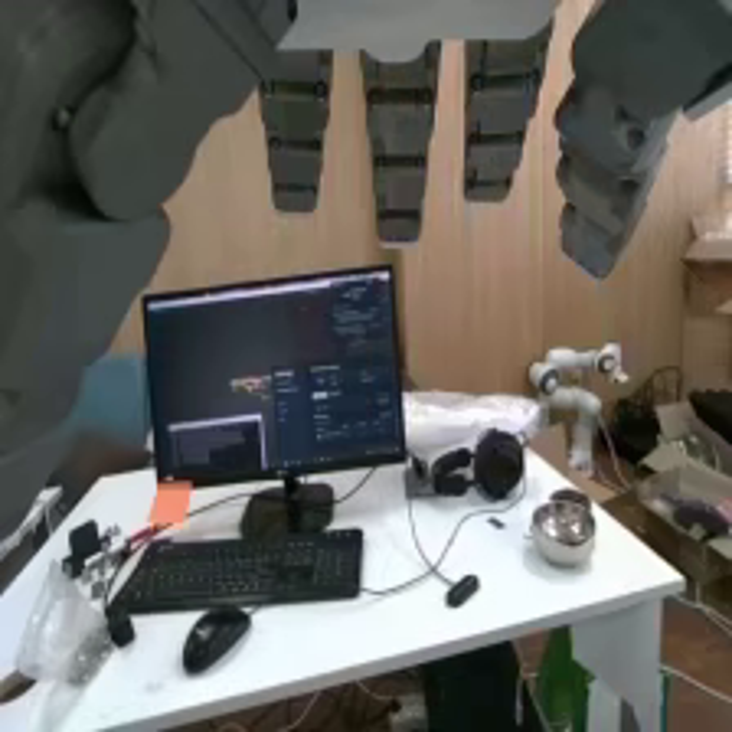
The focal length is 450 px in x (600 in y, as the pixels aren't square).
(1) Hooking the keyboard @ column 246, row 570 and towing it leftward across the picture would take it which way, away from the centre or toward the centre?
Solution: away from the centre
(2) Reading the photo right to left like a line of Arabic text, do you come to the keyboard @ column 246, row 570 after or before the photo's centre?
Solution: after
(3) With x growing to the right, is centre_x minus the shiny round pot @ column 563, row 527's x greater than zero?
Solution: no
